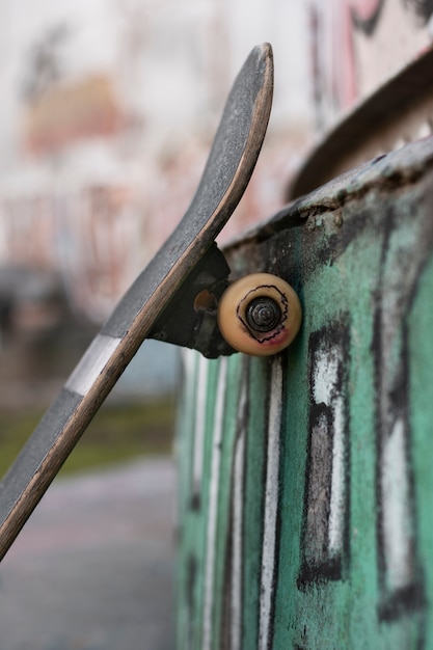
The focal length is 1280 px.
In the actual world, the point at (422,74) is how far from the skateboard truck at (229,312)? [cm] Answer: Close to 30.2 centimetres.
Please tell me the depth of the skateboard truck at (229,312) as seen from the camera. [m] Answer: I'd say 0.809 metres.
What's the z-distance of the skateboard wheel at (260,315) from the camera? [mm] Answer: Maybe 802 millimetres.
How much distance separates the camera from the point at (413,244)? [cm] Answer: About 68.7 centimetres.
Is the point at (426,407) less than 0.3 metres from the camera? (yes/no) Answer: no
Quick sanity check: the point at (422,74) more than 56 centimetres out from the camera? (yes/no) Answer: yes
